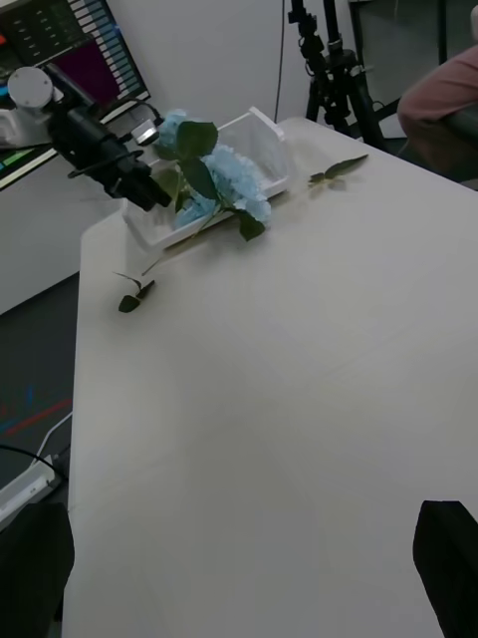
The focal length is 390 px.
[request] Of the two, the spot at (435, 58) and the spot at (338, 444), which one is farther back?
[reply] The spot at (435, 58)
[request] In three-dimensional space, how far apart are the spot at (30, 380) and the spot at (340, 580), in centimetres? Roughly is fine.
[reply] 216 centimetres
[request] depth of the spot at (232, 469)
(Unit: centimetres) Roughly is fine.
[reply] 44 centimetres
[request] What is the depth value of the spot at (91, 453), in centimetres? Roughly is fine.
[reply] 55 centimetres
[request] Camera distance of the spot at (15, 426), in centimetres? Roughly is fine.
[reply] 190 centimetres
